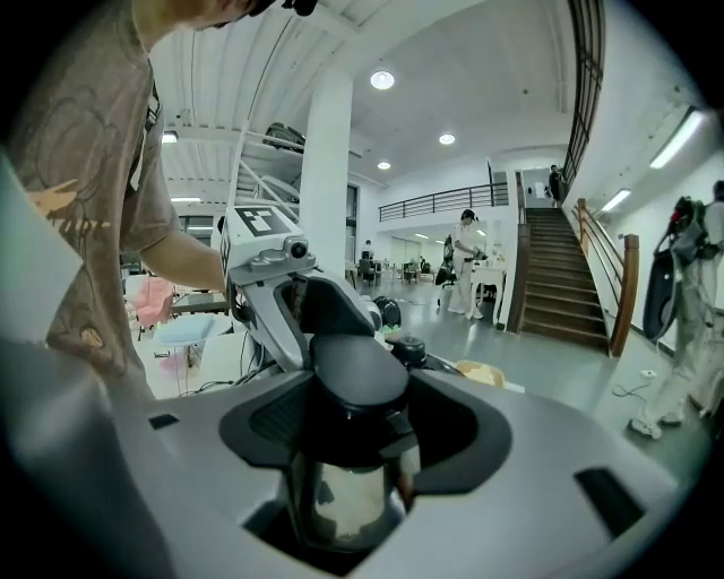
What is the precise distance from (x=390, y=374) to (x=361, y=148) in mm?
7225

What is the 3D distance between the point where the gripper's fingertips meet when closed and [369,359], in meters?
0.013

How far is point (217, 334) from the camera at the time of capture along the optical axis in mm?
746

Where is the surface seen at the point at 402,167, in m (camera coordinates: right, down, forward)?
(1.708, -4.984, 6.303)

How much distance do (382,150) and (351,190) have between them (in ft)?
6.655

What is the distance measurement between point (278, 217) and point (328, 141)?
114.8cm

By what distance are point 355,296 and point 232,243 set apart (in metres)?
0.133

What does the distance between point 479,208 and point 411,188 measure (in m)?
2.960

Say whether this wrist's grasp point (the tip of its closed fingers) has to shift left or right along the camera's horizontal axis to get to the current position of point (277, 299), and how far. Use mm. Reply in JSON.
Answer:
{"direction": "left", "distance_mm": 66}

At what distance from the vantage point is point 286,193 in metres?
1.176

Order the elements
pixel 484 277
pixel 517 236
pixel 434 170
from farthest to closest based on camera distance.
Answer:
pixel 434 170 > pixel 484 277 > pixel 517 236

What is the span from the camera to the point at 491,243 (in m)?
4.781

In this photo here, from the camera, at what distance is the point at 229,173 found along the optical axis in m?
2.625

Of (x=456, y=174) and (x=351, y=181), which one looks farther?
(x=351, y=181)

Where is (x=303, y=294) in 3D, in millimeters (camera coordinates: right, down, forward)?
(-66, 11, 187)

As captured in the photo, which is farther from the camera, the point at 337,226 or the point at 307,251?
the point at 337,226

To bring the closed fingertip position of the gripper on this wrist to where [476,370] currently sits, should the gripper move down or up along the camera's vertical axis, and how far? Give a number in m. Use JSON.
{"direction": "down", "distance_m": 0.119}

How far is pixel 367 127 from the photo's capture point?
4387 millimetres

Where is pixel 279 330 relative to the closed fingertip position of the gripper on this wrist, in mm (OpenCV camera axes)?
(-53, -20, 10)

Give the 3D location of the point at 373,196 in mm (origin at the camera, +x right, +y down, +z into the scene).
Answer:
(536, -3980, 7092)

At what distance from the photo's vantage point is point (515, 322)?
1603 mm

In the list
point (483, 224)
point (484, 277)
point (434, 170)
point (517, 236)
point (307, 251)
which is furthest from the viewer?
point (434, 170)

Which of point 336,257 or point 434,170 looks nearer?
point 336,257

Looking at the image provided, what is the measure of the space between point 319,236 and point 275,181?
631 mm

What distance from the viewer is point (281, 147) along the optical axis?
963mm

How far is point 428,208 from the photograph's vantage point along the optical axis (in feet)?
20.333

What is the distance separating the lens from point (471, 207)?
16.770ft
